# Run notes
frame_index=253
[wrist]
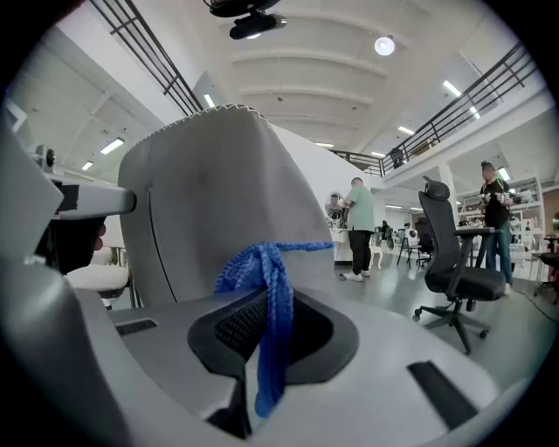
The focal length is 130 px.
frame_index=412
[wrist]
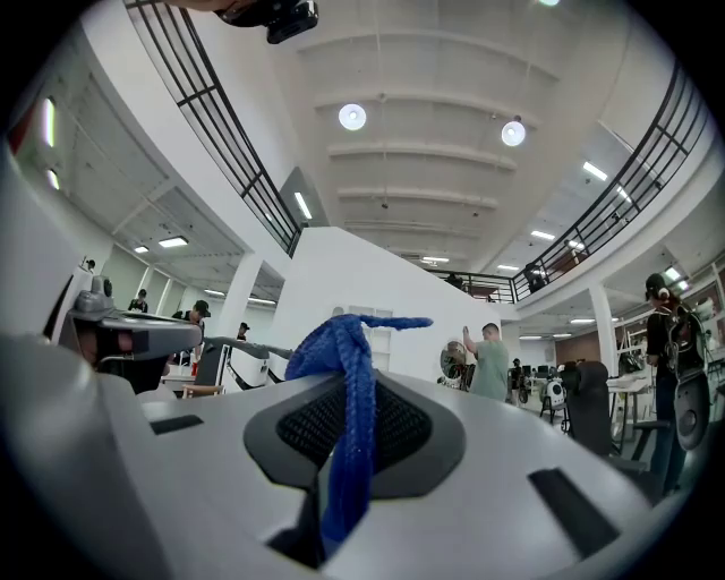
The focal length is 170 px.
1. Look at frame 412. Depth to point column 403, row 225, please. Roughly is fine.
21 feet
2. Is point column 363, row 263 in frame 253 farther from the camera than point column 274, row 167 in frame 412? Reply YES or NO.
NO
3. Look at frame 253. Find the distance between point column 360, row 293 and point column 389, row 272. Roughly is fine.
4 feet
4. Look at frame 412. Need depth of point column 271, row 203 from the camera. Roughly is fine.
10 feet
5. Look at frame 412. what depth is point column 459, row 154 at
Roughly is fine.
11 feet
